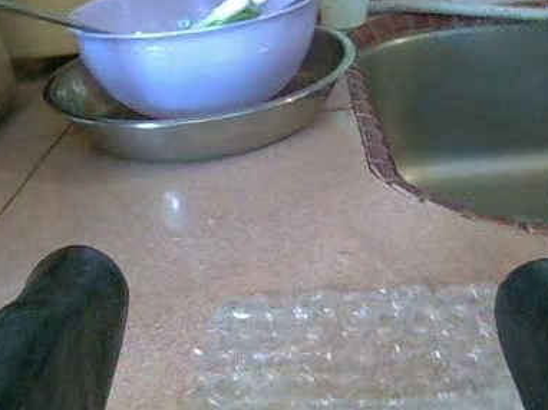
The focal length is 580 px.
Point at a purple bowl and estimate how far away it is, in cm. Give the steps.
Position in the image: (168, 70)
Opposite edges: (86, 64), (315, 26)
Size in the image = √((315 - 86)² + (64 - 26)²) = 232 px
Physical size ≈ 12.6 cm
Distance = focal length × physical size / size in the image = 580 × 12.6 / 232 = 31.5 cm
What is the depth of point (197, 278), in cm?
22.6
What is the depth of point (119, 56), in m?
0.291
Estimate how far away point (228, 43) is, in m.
0.279
